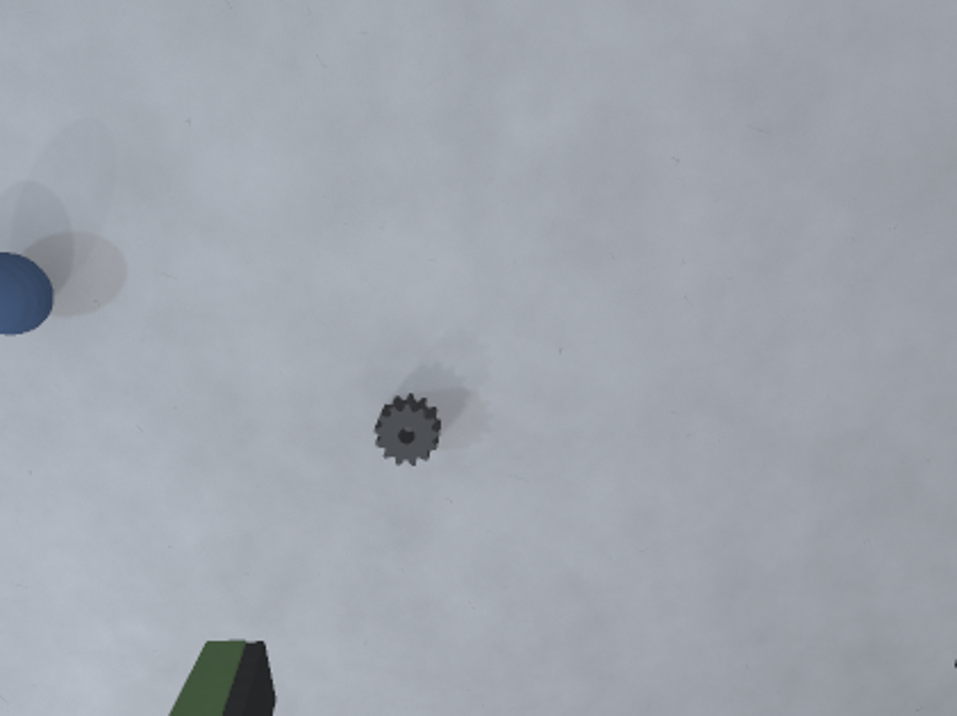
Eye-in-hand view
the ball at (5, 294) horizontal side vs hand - left
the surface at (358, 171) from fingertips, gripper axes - left: 6.4 centimeters, up: 1.3 centimeters and forward: 32.3 centimeters
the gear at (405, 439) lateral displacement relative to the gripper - left: 4.6 centimeters
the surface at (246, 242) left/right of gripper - left
